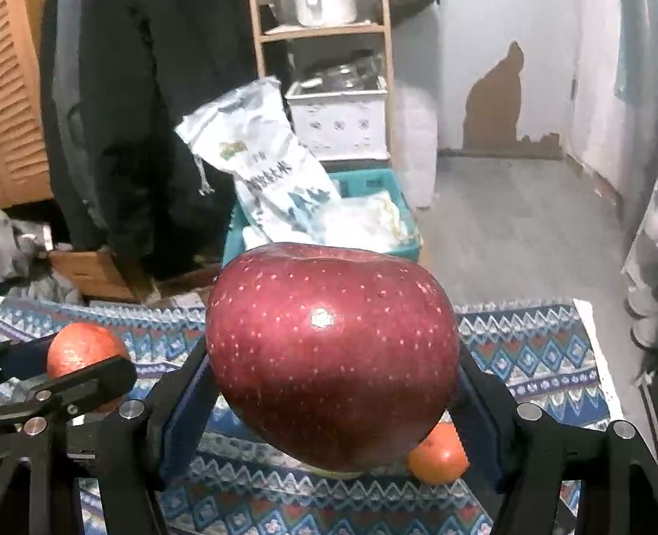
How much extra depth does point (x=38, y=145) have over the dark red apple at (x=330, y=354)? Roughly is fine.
60 cm

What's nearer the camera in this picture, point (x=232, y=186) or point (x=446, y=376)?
point (x=446, y=376)

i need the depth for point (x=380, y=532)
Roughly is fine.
28 cm

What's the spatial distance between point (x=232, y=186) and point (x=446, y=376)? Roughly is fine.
70 cm

